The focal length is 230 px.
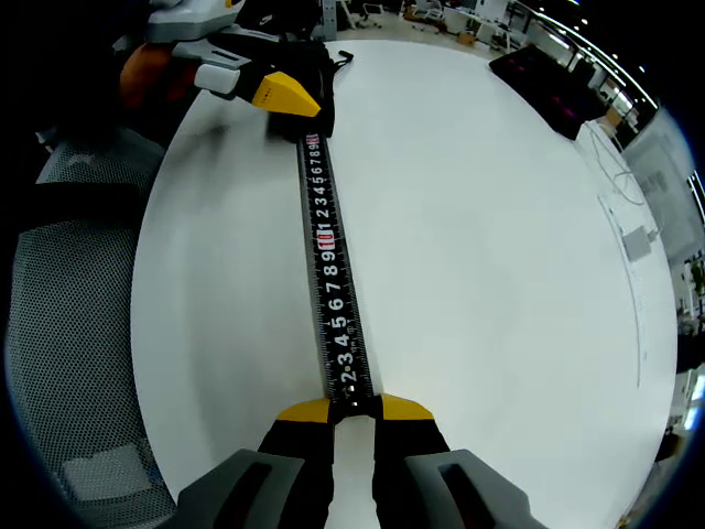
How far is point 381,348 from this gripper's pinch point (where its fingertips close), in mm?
26

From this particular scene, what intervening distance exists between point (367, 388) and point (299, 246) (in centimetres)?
9.7

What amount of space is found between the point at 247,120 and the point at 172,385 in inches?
10.49

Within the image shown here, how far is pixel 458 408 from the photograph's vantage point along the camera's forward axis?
0.394 feet

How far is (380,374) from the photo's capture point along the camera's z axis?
0.416 feet

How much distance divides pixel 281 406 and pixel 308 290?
7.4 centimetres

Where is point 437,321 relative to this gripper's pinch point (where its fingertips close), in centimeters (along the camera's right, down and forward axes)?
(4.7, -3.7, 0.9)

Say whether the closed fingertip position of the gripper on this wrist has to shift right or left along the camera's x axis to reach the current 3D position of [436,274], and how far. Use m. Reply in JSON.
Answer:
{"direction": "right", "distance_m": 0.049}

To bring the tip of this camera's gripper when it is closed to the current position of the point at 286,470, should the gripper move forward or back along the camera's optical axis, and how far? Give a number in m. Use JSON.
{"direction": "back", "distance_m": 0.079}

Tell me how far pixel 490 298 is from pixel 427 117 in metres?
0.182

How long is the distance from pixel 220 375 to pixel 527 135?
39.6 centimetres

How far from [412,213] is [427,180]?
0.035 m

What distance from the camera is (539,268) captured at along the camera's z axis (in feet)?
0.471

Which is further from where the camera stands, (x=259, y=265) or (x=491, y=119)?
(x=491, y=119)

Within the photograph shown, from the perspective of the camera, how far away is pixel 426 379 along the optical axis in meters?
0.126

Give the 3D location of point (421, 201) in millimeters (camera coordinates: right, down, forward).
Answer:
(48, -57, 156)

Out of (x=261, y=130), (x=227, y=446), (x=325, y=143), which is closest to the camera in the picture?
(x=227, y=446)

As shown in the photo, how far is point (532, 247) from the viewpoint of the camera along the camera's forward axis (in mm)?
148

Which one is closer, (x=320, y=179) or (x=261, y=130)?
(x=320, y=179)

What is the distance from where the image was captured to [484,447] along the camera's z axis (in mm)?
111

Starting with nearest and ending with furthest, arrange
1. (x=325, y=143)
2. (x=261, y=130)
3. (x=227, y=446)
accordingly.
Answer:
(x=227, y=446) < (x=325, y=143) < (x=261, y=130)

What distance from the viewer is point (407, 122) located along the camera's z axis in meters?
0.180

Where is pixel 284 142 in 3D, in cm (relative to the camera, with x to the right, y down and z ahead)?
(-6.3, -12.6, 18.0)

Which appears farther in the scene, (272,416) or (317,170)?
(317,170)

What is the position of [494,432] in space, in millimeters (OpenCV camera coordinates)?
(96, 104, 114)

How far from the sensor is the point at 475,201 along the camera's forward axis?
0.516 ft

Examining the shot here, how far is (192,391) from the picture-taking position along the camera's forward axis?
122mm
